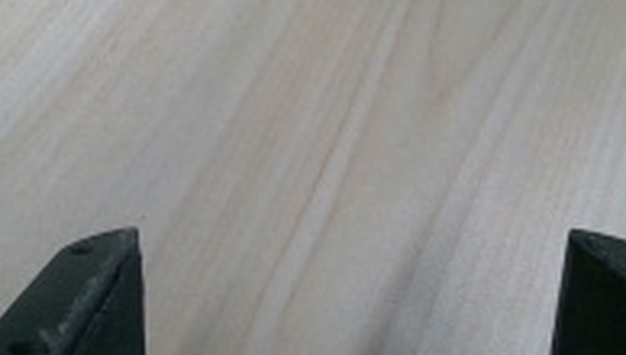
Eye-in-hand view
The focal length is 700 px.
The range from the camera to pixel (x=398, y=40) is 16 cm.
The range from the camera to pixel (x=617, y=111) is 16 cm.
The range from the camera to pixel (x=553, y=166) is 15 cm.
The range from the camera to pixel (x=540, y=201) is 15 cm.
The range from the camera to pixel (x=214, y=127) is 14 cm.
